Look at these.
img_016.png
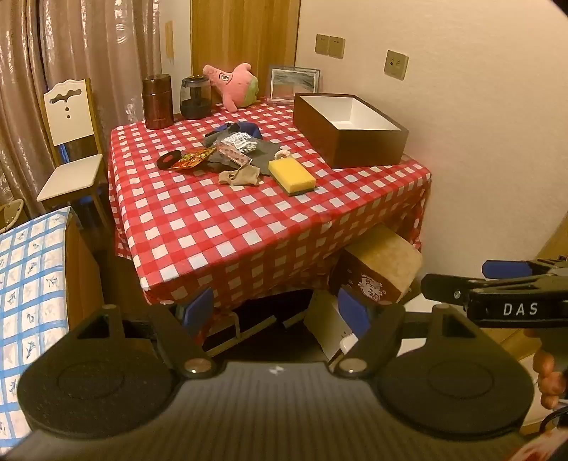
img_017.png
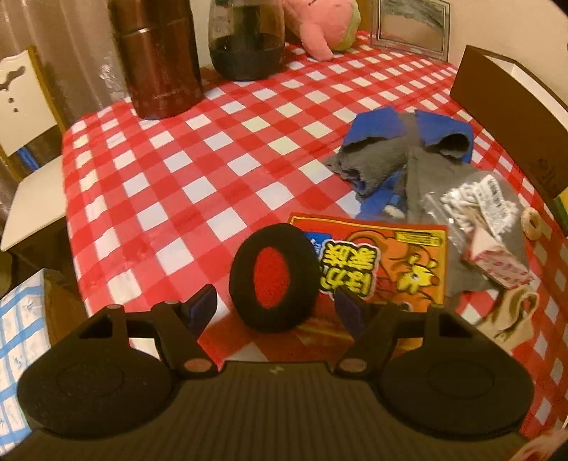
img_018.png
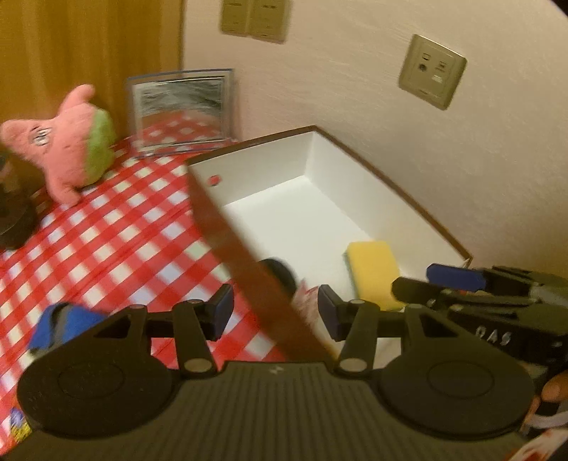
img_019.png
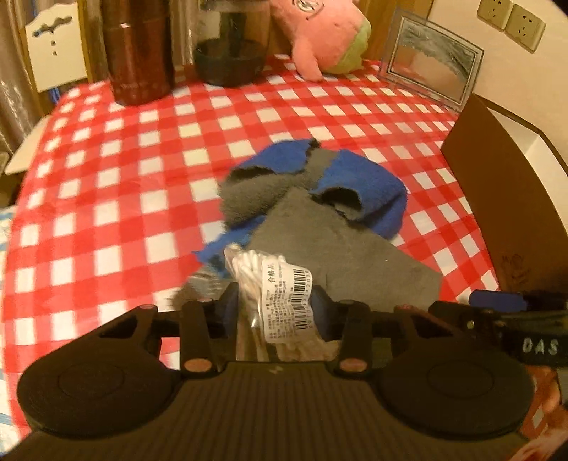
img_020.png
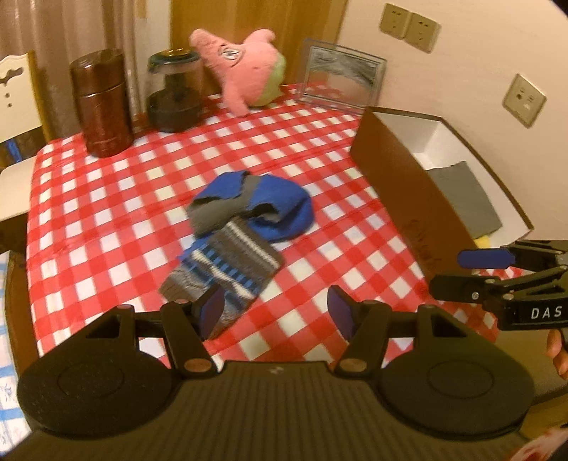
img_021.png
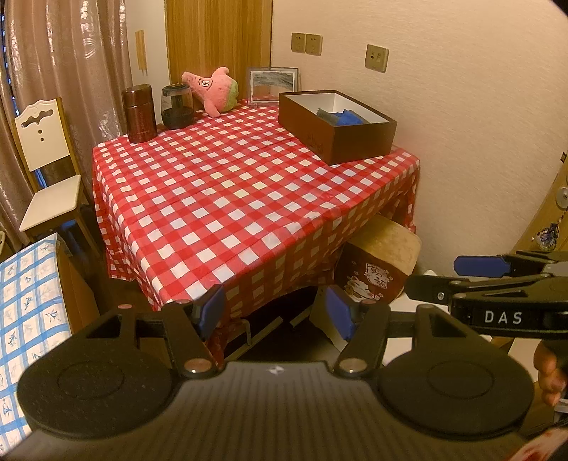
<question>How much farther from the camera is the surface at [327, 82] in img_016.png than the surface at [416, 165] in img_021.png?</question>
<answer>9.0 inches</answer>
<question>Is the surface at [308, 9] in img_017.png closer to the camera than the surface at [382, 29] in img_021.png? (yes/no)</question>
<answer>yes</answer>
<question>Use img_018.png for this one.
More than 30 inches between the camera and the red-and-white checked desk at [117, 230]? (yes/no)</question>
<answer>no</answer>
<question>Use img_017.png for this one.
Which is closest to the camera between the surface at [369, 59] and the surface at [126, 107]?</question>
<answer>the surface at [126, 107]</answer>
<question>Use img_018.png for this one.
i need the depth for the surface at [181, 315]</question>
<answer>3.4 inches</answer>
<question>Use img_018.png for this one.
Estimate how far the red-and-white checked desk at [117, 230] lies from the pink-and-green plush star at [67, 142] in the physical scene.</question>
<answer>7.4 inches</answer>
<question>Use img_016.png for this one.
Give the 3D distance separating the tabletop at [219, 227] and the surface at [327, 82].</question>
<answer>33.4 inches</answer>
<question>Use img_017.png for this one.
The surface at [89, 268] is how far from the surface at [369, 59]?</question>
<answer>22.8 inches</answer>
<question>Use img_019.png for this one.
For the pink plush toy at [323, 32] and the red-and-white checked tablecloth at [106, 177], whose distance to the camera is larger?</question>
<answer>the pink plush toy</answer>
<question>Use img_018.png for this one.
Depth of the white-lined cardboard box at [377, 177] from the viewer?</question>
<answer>14.8 inches</answer>
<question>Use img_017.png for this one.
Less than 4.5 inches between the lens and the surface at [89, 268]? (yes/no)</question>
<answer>no</answer>
